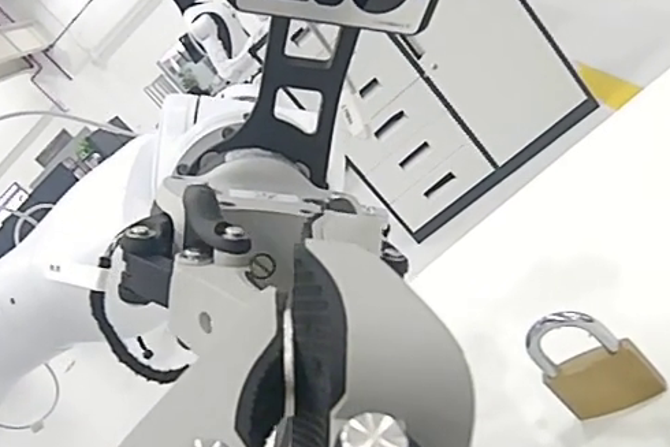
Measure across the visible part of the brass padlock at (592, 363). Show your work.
Physical size ≈ 4.0 cm
Opposite edges: (557, 396), (619, 339)
Size in pixels = √((619 - 557)² + (396 - 339)²) = 84 px
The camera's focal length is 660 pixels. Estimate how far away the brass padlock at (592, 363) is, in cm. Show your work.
Distance from the camera = focal length · physical size / size in pixels = 660 · 4.0 / 84 = 31.4 cm
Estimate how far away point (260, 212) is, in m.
0.20
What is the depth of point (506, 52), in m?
1.87
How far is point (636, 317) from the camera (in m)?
0.35
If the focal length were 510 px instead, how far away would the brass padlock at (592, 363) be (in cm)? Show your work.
Distance from the camera = focal length · physical size / size in pixels = 510 · 4.0 / 84 = 24.3 cm
